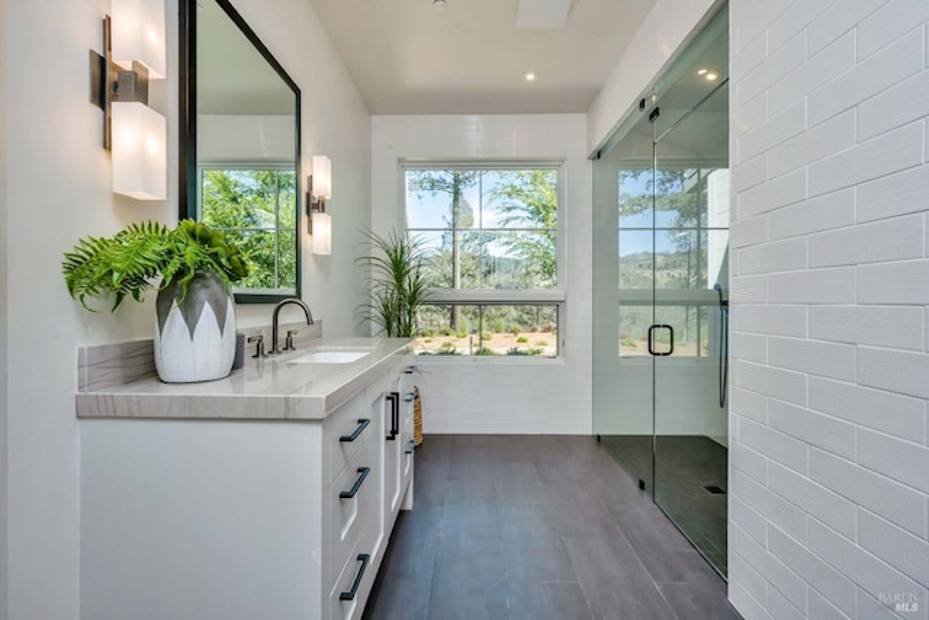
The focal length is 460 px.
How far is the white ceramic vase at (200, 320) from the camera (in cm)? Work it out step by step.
Edges: (200, 271), (200, 382)
Physical span ≈ 29.9 cm
Apparent span = 382 - 271 = 111 px
Depth = focal length * physical span / apparent span = 460 * 29.9 / 111 = 123.9 cm
